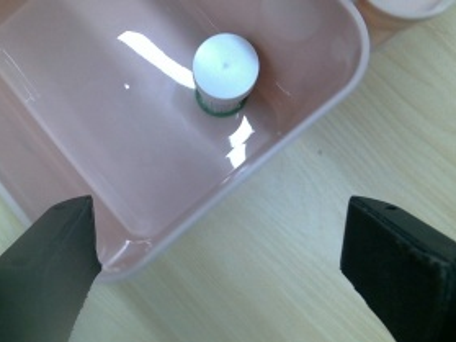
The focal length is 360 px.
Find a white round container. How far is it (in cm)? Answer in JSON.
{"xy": [224, 61], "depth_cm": 21.3}
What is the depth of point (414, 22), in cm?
15.2
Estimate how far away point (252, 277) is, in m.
0.265
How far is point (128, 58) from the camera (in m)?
0.271
